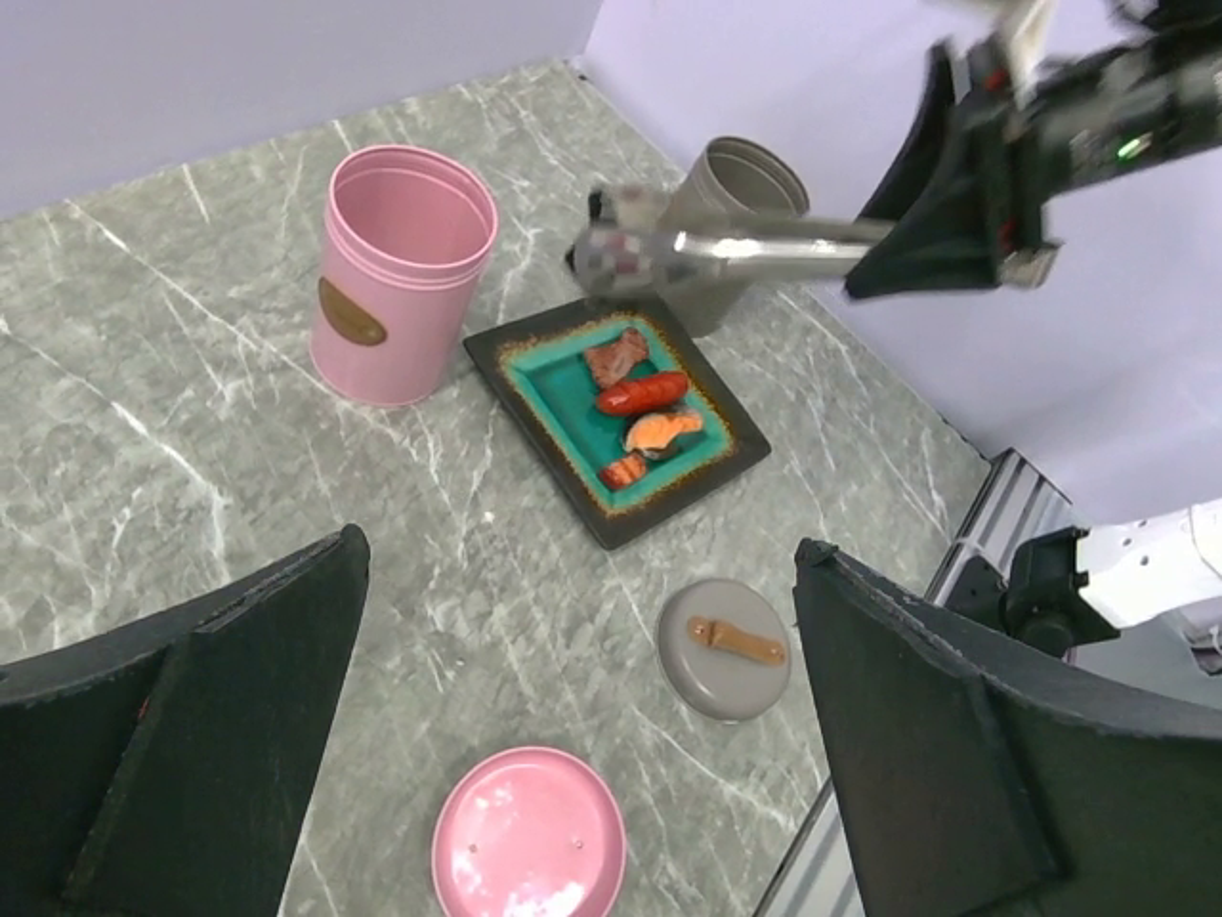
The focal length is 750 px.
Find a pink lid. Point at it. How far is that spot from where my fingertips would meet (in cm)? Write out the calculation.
Where the fingertips would meet: pixel (578, 552), depth: about 14.9 cm
Pink lid: pixel (527, 841), depth: about 44.9 cm
Forward = object depth - fingertip depth = 44.9 - 14.9 = 30.0 cm
Right of the fingertips: about -4.3 cm
Down from the fingertips: about 21.1 cm
Straight-line distance = sqrt(forward^2 + right^2 + down^2) = sqrt(30.0^2 + (-4.3)^2 + 21.1^2) = 36.9 cm
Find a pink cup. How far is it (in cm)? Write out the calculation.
Location: (409, 220)
Edge pixels: (376, 405), (424, 150)
Size in the image = sqrt((424 - 376)^2 + (405 - 150)^2) = 259 px
True size: about 18.4 cm
Depth = focal length * true size / size in the image = 750 * 18.4 / 259 = 53.3 cm
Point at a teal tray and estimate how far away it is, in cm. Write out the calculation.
Location: (527, 362)
Edge pixels: (554, 308), (691, 503)
Size in the image = sqrt((691 - 554)^2 + (503 - 308)^2) = 238 px
True size: about 20.8 cm
Depth = focal length * true size / size in the image = 750 * 20.8 / 238 = 65.5 cm
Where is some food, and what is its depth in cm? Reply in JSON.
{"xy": [634, 396], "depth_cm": 62.3}
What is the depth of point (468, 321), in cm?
63.9
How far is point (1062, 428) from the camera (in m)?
0.82
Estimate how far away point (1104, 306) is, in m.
0.73
